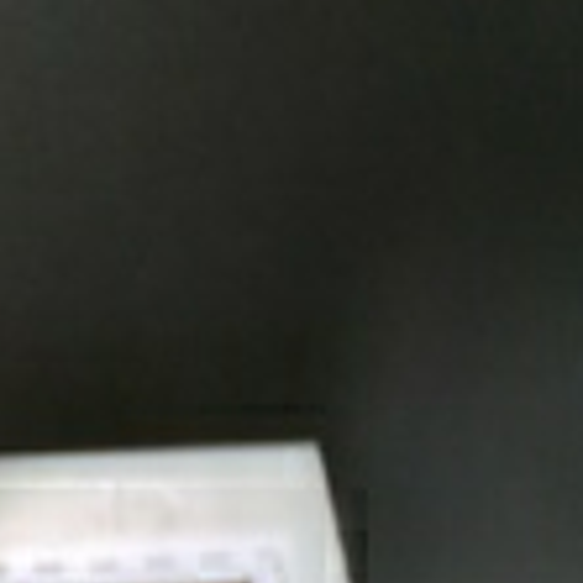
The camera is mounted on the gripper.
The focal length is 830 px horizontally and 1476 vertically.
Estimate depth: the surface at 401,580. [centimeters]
The camera is 10.8 cm from the surface at 401,580.

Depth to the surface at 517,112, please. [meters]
The surface at 517,112 sits about 0.102 m away.

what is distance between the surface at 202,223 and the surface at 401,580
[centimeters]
Somewhere around 3.7 cm.

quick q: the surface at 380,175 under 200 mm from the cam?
yep

